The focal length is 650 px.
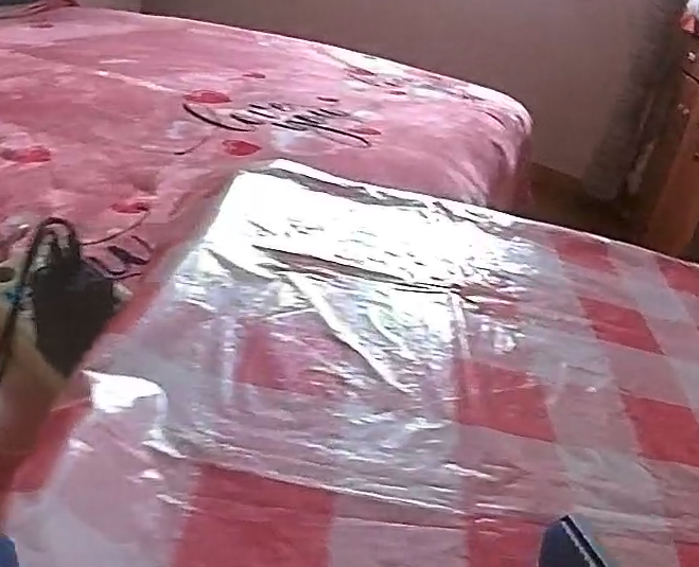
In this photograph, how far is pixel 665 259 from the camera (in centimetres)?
56.8

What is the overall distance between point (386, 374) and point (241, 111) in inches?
29.88

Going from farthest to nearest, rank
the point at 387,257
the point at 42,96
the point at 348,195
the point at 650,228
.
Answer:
the point at 650,228
the point at 42,96
the point at 348,195
the point at 387,257

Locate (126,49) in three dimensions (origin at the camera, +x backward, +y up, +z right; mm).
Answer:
(-1383, 556, -501)

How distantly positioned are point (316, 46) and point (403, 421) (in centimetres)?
168.8

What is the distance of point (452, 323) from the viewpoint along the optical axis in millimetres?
392

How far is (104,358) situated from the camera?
279 millimetres

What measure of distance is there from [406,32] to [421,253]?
7.874 ft

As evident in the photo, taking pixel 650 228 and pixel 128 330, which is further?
pixel 650 228

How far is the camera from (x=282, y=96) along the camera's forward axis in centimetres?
113.0

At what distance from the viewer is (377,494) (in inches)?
10.27

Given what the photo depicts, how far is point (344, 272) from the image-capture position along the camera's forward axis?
1.374 feet

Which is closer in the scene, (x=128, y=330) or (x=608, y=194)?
(x=128, y=330)

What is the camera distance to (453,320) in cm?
39.6

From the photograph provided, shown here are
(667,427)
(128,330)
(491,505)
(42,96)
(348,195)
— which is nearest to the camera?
(491,505)

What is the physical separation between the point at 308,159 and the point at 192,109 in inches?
10.03

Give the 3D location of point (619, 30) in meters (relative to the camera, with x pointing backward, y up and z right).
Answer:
(-2.340, 1.036, 1.108)

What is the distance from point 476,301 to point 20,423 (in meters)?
0.30

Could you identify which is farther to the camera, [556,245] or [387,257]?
[556,245]

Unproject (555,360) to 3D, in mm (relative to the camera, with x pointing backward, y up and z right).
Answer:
(-381, -45, 126)

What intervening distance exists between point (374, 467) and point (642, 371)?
0.22 meters

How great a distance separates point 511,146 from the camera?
1322 mm

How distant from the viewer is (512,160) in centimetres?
128.9
